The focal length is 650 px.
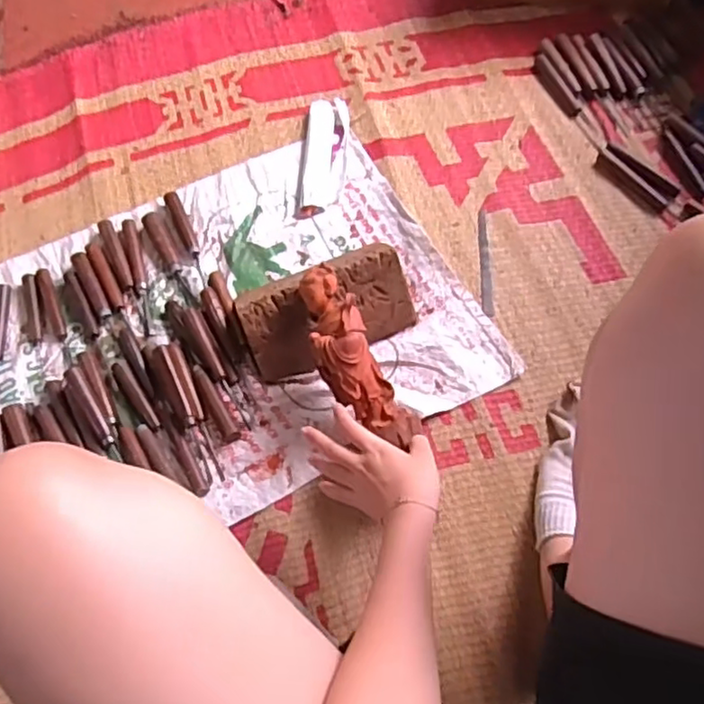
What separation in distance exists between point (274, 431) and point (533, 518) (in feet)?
1.015

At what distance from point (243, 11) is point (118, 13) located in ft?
0.739

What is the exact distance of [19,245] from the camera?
36.31 inches

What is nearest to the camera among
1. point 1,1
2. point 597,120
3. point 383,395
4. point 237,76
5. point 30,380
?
point 383,395

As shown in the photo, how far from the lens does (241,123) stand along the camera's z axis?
99.4cm

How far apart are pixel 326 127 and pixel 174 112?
252mm

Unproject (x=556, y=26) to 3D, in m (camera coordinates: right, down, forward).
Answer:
(0.332, -0.528, 1.046)

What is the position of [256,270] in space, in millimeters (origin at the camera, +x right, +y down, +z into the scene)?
(-129, -110, 869)

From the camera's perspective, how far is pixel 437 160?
3.059 ft

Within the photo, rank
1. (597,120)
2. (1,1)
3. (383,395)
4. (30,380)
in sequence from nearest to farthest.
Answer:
(383,395)
(30,380)
(597,120)
(1,1)

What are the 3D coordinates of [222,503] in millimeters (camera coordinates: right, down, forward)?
(-147, 172, 739)

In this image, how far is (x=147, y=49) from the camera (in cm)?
107.7

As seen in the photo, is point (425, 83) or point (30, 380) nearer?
point (30, 380)

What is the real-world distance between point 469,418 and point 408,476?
0.202 meters

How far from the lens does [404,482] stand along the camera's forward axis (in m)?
0.587

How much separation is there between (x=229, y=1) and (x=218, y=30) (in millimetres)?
70

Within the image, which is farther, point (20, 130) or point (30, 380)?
point (20, 130)

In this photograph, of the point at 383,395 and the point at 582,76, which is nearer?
the point at 383,395

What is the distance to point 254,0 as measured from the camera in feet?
3.633

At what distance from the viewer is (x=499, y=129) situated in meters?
0.958

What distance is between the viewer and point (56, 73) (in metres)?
1.059

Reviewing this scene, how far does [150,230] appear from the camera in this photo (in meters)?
0.901

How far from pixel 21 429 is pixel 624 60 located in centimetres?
98.4
